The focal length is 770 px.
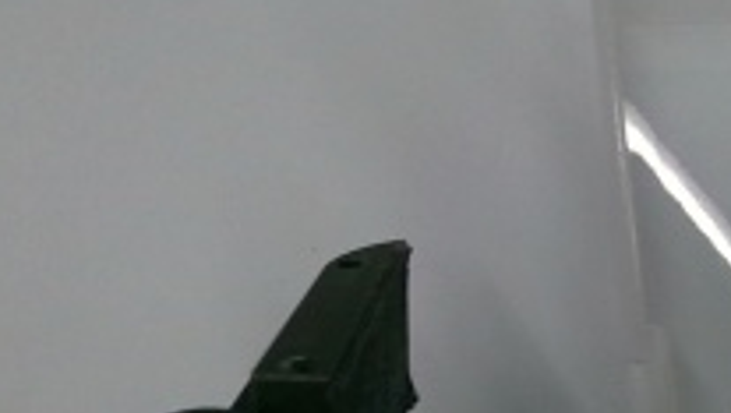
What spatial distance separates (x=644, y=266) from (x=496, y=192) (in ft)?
0.11

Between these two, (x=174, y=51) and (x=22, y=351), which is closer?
(x=22, y=351)

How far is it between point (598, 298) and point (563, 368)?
1.5 cm

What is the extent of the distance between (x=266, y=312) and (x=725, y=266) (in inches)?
3.44

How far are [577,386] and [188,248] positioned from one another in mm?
79

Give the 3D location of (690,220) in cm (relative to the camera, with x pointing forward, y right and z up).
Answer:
(14.2, 6.3, -0.3)

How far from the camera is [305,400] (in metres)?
0.07

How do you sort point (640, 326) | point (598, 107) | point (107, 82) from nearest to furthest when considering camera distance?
point (640, 326), point (598, 107), point (107, 82)

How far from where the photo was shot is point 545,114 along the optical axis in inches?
6.17

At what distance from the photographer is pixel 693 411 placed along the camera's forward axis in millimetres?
127

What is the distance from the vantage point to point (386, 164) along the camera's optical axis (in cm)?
15.8

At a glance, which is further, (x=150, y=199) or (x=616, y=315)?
(x=150, y=199)

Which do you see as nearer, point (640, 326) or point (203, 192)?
point (640, 326)

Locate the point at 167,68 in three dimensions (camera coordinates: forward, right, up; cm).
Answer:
(17.6, -4.1, 2.9)

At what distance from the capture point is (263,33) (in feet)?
0.58

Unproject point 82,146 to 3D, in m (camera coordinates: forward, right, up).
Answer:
(0.171, -0.057, 0.012)

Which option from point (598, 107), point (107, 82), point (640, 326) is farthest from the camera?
point (107, 82)

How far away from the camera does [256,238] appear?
15.5 cm

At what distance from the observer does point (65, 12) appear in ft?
0.61

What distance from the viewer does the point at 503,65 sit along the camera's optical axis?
0.536 ft

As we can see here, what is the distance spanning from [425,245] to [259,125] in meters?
0.04

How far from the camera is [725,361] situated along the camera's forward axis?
12.9 cm

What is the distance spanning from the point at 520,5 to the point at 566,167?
42 millimetres
